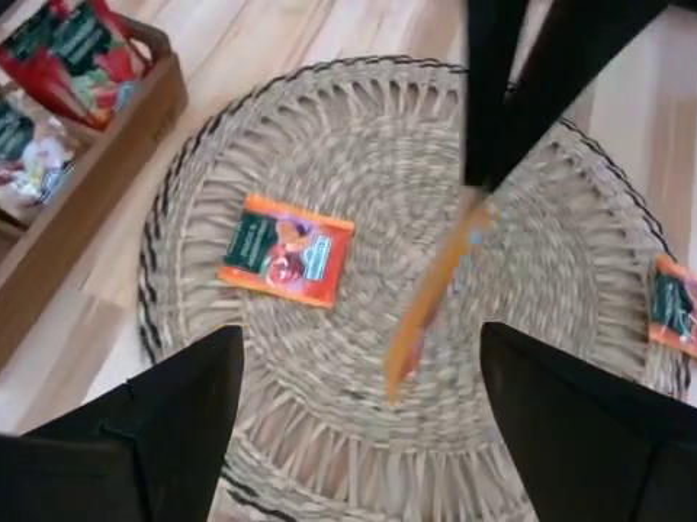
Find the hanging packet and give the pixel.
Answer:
[434,296]

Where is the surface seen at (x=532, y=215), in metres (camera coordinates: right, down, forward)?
(0.133, -0.033, 0.350)

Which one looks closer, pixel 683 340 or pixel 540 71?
pixel 540 71

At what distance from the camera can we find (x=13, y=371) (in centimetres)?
26.5

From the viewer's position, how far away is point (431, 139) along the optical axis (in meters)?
0.365

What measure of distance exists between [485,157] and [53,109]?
27.9 centimetres

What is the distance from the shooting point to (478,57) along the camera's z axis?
0.108 m

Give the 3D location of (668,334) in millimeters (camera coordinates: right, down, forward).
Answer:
(214, 49, 324)

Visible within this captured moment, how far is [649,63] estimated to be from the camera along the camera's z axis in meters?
0.436

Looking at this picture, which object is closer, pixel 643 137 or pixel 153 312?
pixel 153 312

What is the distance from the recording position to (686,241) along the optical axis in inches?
14.38

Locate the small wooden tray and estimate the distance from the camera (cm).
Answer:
[31, 261], 25.6 cm

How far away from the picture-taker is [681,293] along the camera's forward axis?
336 millimetres

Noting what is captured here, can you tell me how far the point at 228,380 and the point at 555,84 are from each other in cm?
9.2

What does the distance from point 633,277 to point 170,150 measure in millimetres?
344

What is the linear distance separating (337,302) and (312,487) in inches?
4.38

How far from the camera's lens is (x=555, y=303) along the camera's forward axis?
1.076ft

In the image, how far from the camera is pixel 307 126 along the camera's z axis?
356mm

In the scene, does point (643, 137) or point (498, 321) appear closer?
point (498, 321)
